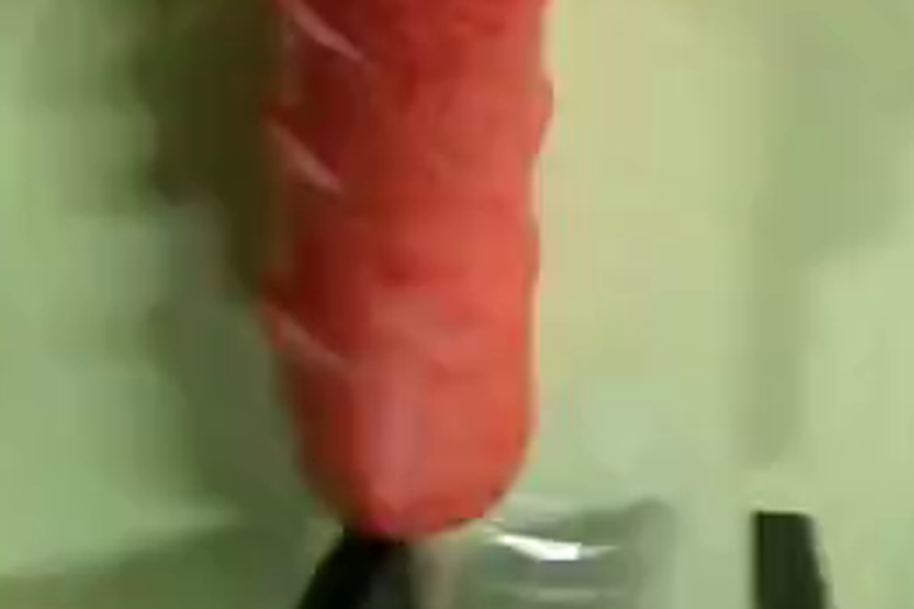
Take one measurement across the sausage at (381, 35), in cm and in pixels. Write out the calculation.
Physical size ≈ 2.3 cm
Endpoints: (273, 23), (541, 53)
Apparent size = √((541 − 273)² + (53 − 23)²) = 270 px
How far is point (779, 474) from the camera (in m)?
0.17
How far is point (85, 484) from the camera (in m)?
0.16
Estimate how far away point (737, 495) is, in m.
0.17
